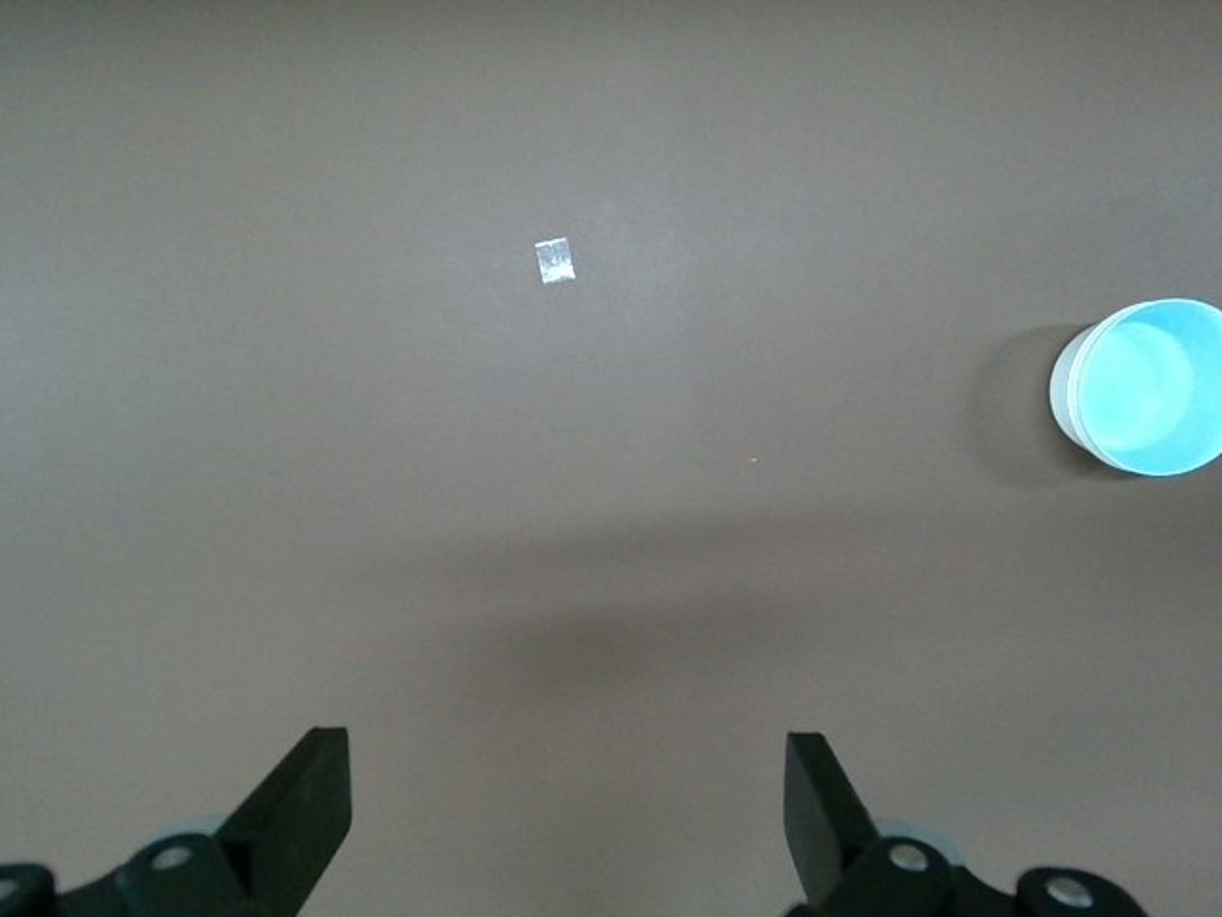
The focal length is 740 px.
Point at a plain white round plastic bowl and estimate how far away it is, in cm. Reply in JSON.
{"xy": [1135, 390], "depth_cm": 54.3}
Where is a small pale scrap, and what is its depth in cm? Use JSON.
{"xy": [554, 253], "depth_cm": 54.1}
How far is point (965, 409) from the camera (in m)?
0.553
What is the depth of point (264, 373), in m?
0.552
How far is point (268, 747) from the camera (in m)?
0.587
